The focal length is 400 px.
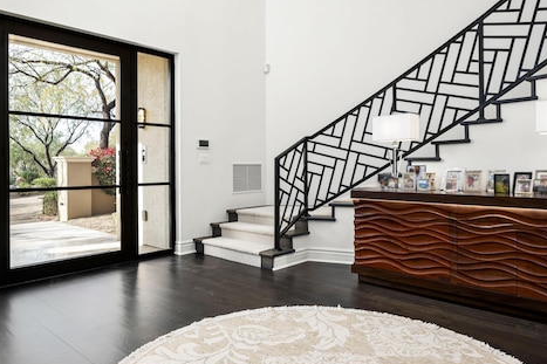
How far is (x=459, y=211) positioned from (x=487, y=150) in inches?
30.7

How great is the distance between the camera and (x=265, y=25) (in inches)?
248

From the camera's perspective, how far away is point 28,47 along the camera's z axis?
392 cm

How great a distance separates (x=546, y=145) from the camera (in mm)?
3440

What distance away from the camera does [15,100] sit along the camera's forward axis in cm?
388

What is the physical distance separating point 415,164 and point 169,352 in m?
2.94

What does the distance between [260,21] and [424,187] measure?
3911mm

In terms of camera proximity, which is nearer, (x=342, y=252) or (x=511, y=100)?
(x=511, y=100)

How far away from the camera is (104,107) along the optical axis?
4.55 metres

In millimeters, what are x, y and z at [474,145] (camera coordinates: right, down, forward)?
(1899, -347, 3768)

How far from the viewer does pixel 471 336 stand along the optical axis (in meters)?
2.71

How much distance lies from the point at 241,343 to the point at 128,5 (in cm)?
393

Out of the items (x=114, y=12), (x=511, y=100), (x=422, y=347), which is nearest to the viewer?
(x=422, y=347)

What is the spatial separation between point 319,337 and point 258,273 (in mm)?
1735

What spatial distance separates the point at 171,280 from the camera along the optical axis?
4055mm

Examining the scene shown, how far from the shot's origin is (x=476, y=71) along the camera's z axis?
450 centimetres

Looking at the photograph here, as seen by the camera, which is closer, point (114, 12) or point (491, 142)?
point (491, 142)

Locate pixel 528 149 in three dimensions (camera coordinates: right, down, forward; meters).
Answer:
(2.25, -0.29, 3.52)

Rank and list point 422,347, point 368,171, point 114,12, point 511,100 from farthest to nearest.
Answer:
point 368,171
point 114,12
point 511,100
point 422,347

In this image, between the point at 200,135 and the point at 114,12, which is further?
the point at 200,135

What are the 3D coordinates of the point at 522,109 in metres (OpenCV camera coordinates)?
(2.19, -0.64, 3.50)

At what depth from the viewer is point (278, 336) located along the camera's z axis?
8.82ft

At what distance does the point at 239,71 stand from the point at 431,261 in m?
3.84
